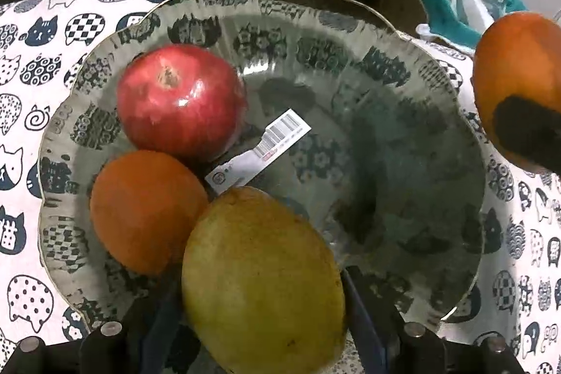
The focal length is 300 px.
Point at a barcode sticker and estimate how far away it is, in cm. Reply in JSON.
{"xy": [263, 151], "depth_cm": 19.0}
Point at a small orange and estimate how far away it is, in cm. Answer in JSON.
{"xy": [146, 209], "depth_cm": 12.1}
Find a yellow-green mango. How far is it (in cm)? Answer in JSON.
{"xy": [263, 292], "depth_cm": 8.4}
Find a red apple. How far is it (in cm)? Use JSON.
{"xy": [181, 102], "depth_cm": 13.5}
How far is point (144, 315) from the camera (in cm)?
7.9
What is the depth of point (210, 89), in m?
0.141
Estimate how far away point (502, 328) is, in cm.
14.5
